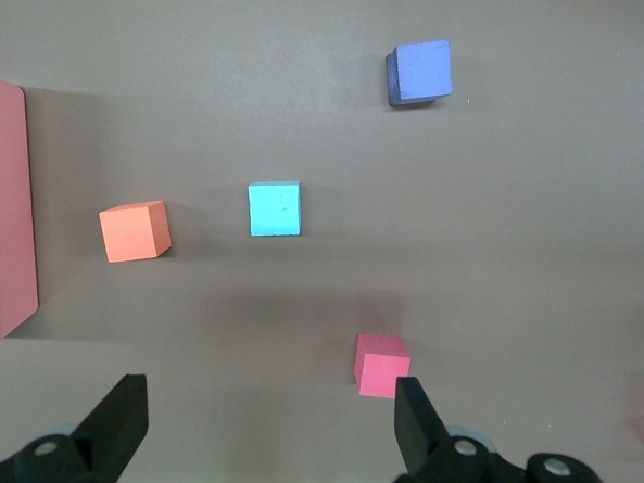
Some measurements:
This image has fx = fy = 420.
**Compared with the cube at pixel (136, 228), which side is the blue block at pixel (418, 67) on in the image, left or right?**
Right

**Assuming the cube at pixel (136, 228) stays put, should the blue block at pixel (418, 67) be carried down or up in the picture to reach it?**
Down

